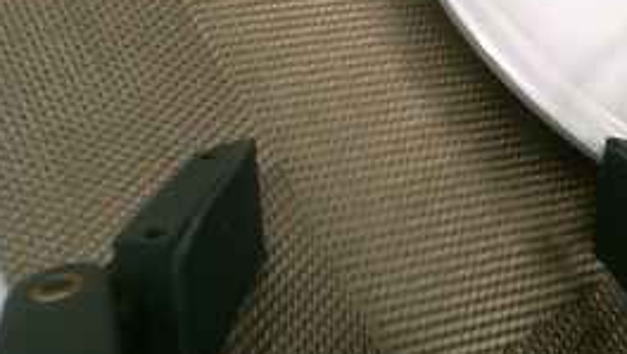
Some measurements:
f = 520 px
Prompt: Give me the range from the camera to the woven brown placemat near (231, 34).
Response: Looks like 0.121 metres.

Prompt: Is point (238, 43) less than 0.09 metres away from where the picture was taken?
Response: nope

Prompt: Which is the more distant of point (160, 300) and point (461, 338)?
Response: It's point (461, 338).

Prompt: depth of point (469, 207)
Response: Approximately 0.111 metres.

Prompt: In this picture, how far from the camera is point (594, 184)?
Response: It's 0.112 metres away.

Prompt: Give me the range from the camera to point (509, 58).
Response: Looks like 0.095 metres.

